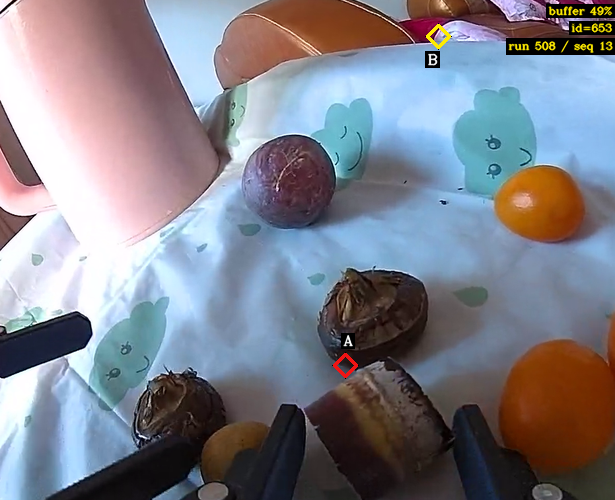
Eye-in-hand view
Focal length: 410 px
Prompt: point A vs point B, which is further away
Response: Farther: point B

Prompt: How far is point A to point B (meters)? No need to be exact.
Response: About 1.26 m, straight-line.

